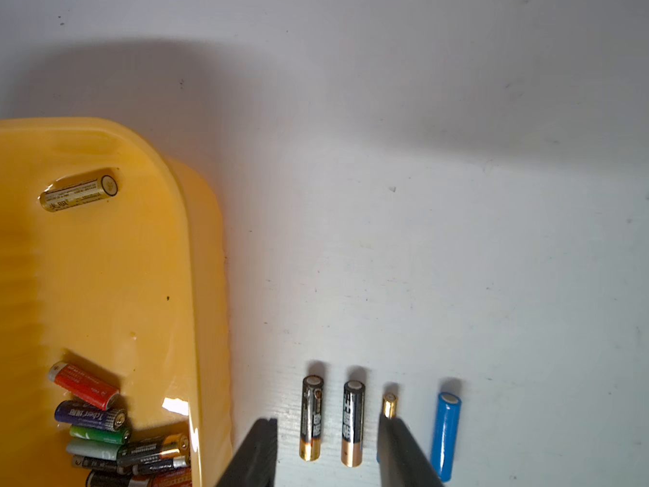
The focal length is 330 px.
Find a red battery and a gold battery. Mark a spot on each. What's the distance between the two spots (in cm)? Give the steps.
Red battery: pixel (67, 376), depth ~ 22.5 cm
Gold battery: pixel (60, 198), depth ~ 21.1 cm
Difference across the image ~ 11.3 cm
Depth difference = 22.5 - 21.1 = 1.4 cm
Straight-line distance = sqrt(difference across the image**2 + depth difference**2) = sqrt(11.3**2 + 1.4**2) = 11.4 cm
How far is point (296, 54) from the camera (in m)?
0.196
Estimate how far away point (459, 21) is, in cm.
18.3
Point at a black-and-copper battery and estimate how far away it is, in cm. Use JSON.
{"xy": [312, 388], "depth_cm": 20.4}
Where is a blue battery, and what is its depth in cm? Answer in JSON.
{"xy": [447, 402], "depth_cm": 19.6}
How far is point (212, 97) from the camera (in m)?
0.205
